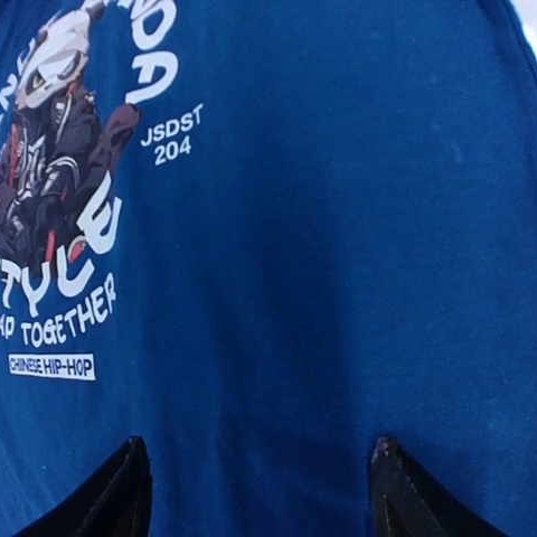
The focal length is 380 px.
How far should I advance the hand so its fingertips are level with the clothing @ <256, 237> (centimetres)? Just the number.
5.0

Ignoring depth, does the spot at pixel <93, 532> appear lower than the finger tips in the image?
yes

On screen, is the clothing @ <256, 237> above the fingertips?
yes

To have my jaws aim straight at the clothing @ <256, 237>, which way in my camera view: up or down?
up

